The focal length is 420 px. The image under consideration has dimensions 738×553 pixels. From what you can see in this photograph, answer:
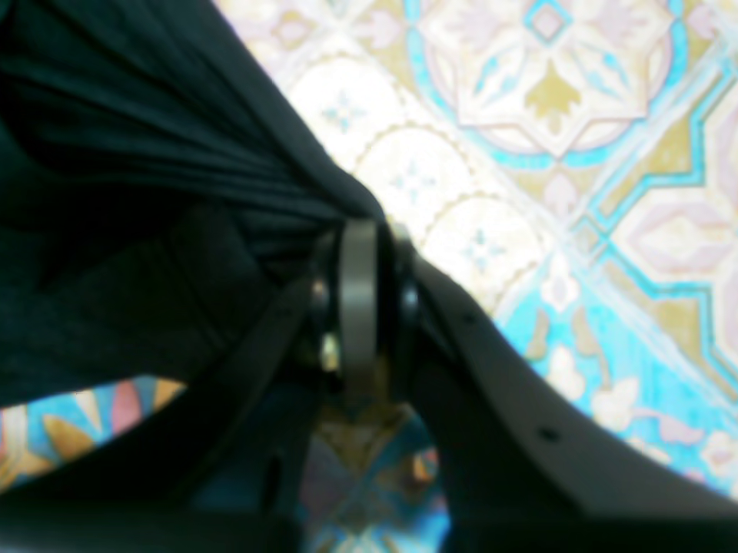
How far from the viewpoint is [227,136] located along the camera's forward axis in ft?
0.362

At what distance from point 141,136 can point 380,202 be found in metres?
0.065

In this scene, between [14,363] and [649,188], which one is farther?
[649,188]

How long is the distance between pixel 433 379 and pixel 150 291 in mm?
74

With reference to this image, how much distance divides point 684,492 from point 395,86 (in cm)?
11.3

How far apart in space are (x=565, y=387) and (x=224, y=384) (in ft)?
0.333

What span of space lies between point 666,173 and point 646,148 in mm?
10

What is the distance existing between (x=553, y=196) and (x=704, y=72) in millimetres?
64

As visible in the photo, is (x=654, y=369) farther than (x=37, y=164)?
Yes

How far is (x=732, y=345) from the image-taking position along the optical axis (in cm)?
12.9

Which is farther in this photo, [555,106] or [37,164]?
[555,106]

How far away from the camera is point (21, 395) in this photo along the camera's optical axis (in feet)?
0.352

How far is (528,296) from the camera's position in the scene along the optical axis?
12.4cm

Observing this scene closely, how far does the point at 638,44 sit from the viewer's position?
12.8cm

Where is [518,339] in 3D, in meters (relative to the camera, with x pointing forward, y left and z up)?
(0.124, -0.044, -0.018)

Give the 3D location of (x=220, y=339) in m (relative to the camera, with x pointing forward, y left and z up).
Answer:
(0.107, 0.038, -0.016)

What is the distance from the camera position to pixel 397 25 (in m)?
0.123

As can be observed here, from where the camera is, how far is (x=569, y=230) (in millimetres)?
125

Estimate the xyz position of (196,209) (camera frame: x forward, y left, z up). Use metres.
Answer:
(0.109, 0.044, 0.017)

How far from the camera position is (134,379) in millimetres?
108

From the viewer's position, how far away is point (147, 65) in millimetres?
108
